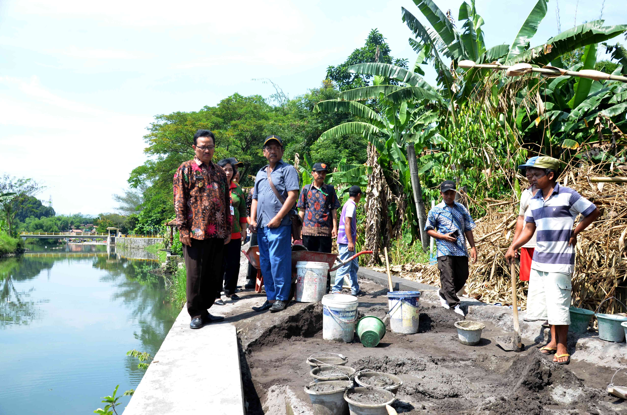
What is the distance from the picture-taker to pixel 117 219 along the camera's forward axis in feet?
236

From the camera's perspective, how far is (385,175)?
11672 mm

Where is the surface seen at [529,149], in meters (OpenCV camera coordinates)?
(3.87, -1.03, 7.39)

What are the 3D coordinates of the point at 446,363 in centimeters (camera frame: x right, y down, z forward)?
(121, 142, 377)

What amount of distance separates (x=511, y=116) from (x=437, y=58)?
13.5 feet

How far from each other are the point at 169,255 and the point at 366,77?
1937 cm

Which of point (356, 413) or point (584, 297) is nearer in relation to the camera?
point (356, 413)

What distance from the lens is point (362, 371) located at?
2953 mm

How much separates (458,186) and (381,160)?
11.9 ft

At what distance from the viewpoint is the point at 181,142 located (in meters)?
29.7

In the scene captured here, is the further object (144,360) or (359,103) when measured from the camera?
(359,103)

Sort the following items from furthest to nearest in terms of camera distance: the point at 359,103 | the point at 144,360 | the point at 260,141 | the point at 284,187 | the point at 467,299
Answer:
the point at 260,141, the point at 359,103, the point at 144,360, the point at 467,299, the point at 284,187

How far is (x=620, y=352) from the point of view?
3.54m

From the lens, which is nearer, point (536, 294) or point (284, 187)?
point (536, 294)

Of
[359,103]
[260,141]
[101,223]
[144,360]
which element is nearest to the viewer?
[144,360]

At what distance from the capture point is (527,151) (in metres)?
6.70

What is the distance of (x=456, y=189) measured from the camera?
21.1ft

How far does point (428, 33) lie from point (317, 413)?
10.9m

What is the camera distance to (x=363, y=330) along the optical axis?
4.19 metres

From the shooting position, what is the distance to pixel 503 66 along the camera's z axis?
10.4 feet

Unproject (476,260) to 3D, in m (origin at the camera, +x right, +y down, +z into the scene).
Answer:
(2.44, 0.80, 6.16)

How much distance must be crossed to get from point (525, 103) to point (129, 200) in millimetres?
73362

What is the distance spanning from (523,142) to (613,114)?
72.5 inches
